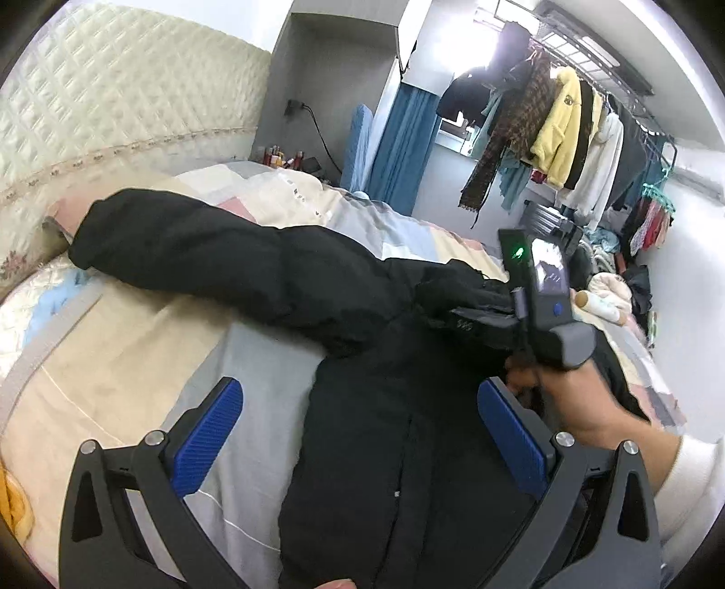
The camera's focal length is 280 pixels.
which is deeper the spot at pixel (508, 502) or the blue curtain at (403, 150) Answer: the blue curtain at (403, 150)
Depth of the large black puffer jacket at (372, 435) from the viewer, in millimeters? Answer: 208 mm
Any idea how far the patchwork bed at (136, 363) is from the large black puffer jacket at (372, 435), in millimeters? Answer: 232 mm
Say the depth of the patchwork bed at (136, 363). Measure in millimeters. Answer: 201 mm
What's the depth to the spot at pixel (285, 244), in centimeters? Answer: 34.1 cm
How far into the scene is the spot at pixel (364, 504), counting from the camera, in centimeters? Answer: 15.3 cm
